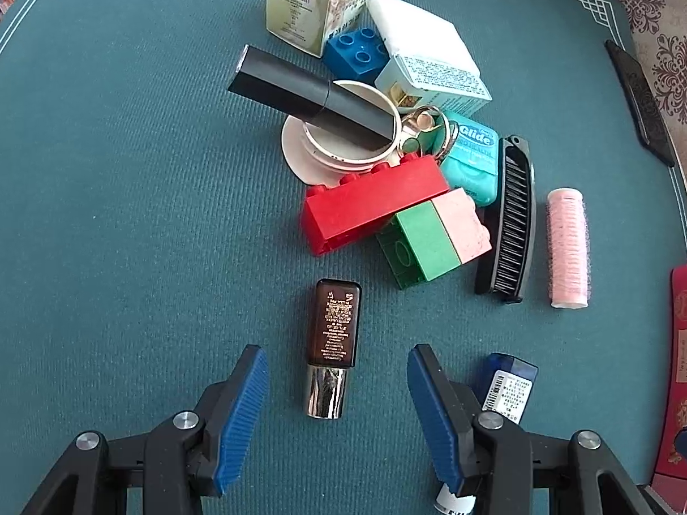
**Does the small brown bottle at pixel column 332, row 331 measure less than 0.03m from side to side?
[1] No
[2] Yes**
2

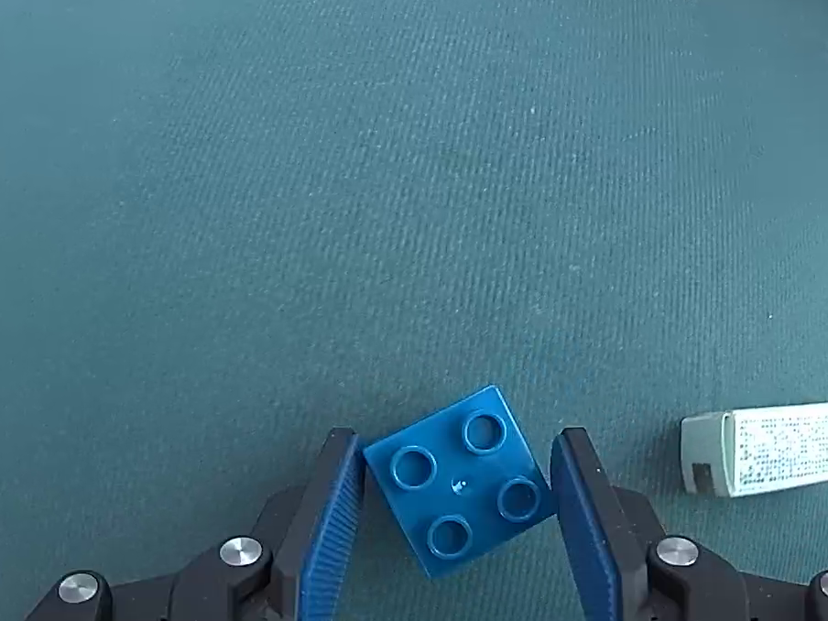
**Does the blue block at pixel column 459, row 480 measure less than 0.01m from side to side?
[1] No
[2] Yes**
1

